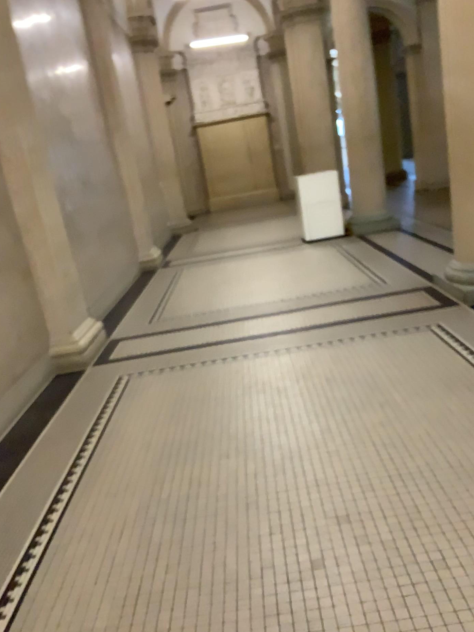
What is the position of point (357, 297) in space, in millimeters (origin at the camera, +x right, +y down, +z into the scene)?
(1083, -165, 4952)

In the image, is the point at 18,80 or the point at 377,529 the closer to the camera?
the point at 377,529

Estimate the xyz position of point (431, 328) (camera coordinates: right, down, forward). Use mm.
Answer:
(1400, 88, 3963)

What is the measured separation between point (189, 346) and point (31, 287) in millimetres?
1304

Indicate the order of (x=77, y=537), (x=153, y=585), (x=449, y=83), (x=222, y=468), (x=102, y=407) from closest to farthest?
(x=153, y=585), (x=77, y=537), (x=222, y=468), (x=102, y=407), (x=449, y=83)

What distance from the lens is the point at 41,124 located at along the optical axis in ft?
14.9

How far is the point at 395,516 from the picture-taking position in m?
2.10

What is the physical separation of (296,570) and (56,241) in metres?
3.39

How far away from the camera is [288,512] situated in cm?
225

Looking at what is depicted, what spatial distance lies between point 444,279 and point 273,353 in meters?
1.86

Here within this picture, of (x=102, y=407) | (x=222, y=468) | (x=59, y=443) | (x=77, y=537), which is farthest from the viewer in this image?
(x=102, y=407)

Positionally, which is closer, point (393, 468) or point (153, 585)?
point (153, 585)

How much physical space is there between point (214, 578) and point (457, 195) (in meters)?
3.56

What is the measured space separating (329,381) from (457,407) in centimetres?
82

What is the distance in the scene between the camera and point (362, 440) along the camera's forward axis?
8.77 ft

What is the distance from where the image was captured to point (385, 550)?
1949 mm

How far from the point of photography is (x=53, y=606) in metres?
1.97

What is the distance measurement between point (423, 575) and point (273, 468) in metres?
0.90

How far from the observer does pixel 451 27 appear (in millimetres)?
4061

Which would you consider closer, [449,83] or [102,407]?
[102,407]

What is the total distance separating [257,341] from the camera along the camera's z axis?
14.4 feet

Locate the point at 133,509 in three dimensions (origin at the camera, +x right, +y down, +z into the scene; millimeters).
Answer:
(-461, 859, 2460)

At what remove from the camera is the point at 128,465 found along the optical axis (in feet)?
9.31
